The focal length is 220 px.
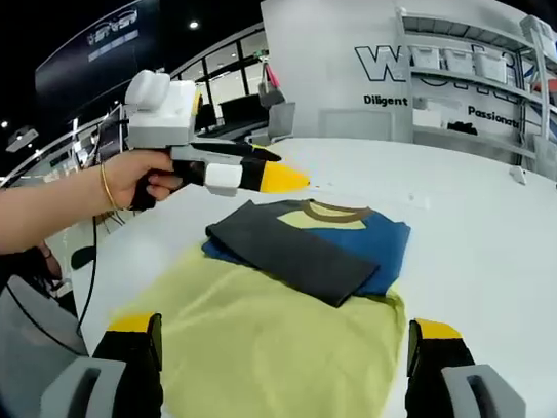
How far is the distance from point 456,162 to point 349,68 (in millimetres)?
2168

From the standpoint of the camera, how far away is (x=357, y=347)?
0.173 m

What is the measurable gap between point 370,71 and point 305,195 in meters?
2.422

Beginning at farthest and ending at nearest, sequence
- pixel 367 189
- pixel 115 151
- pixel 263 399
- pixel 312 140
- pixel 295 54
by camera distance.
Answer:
pixel 295 54
pixel 312 140
pixel 115 151
pixel 367 189
pixel 263 399

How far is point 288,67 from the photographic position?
7.853ft

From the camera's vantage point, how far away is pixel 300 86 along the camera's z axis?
2471 mm

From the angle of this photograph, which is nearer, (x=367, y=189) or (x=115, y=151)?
(x=367, y=189)

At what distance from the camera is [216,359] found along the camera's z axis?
0.183 meters

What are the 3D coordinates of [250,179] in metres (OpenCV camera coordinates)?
(-0.023, -0.025, 0.179)

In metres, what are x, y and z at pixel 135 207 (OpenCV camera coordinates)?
(-0.155, -0.003, 0.199)

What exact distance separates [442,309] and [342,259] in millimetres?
157

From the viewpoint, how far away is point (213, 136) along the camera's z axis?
2.240m

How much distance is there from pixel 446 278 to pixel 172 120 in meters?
0.362

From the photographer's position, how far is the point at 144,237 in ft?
1.481

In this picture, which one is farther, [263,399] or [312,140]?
[312,140]

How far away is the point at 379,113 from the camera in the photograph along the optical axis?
1.001 metres

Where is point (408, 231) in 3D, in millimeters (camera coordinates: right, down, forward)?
(213, 35, 308)

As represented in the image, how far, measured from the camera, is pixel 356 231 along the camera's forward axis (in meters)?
0.340

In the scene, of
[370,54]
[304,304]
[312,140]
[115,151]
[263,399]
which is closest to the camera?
[263,399]

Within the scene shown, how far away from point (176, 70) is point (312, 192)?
5321 millimetres

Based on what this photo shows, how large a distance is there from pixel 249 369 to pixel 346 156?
71.2cm

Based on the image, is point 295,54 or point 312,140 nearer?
point 312,140

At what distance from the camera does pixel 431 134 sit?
159.9 centimetres
